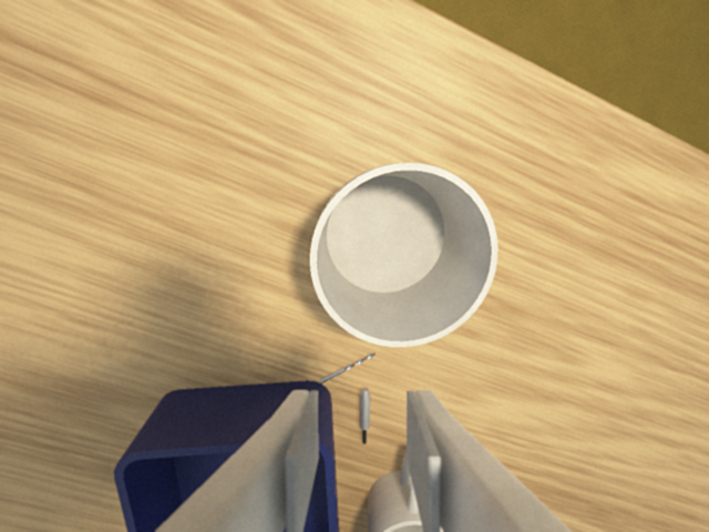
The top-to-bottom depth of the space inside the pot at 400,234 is 8 cm.
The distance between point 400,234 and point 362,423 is 17 cm.
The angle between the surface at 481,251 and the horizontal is 88°.
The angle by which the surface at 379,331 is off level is 88°.
